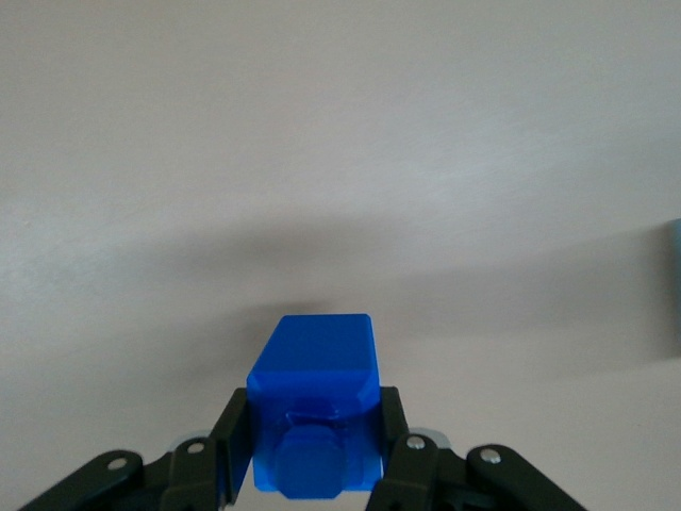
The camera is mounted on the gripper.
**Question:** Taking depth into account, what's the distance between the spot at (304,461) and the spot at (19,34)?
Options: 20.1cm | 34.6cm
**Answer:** 34.6cm

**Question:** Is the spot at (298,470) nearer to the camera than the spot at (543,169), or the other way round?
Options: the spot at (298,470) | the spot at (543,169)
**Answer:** the spot at (298,470)

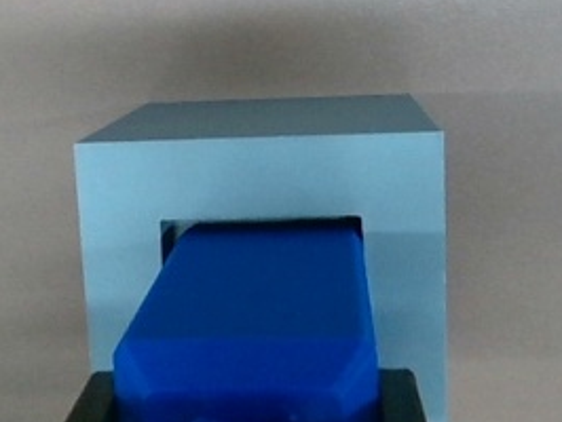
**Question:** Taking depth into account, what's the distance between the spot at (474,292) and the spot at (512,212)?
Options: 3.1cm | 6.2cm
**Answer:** 3.1cm

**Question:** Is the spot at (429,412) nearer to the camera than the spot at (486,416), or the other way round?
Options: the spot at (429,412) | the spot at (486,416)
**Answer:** the spot at (429,412)

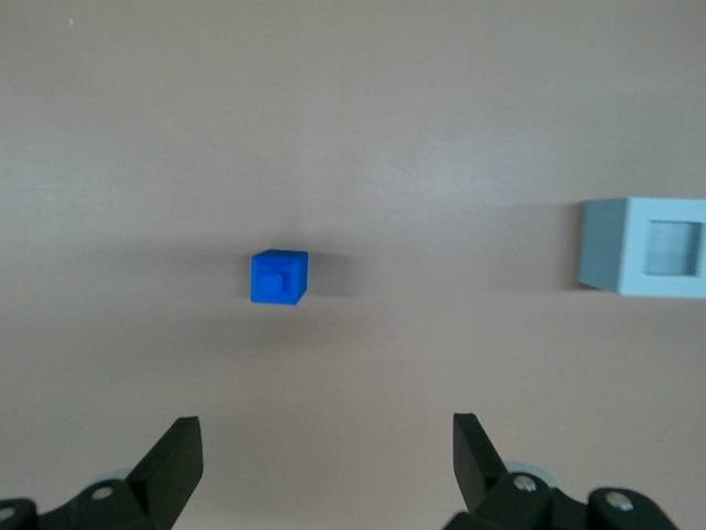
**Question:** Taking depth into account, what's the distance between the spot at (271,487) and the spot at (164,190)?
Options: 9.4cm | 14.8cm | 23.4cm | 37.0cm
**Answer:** 37.0cm

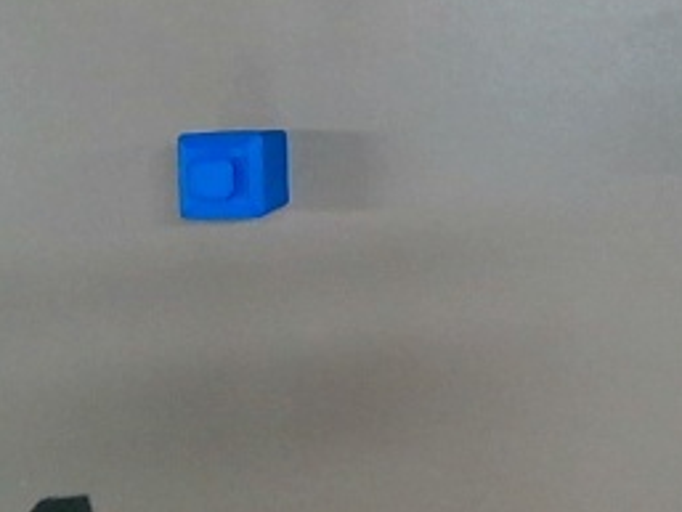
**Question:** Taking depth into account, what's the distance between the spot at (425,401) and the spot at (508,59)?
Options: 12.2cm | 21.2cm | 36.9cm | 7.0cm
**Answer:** 21.2cm

